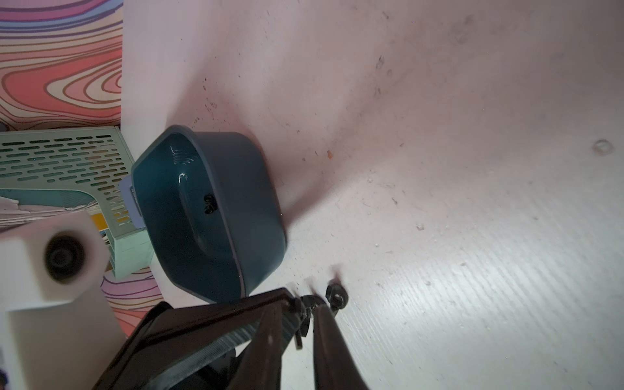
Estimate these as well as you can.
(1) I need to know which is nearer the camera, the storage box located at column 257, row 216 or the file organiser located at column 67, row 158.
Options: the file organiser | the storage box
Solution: the storage box
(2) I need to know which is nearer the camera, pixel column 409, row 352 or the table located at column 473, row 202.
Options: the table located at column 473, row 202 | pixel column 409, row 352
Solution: the table located at column 473, row 202
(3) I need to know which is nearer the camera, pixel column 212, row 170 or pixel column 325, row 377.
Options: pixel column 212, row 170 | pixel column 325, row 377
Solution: pixel column 325, row 377
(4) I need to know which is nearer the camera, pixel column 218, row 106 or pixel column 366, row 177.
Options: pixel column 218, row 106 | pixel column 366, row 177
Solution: pixel column 366, row 177
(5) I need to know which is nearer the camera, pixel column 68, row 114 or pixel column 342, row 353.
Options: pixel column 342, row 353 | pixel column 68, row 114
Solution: pixel column 342, row 353
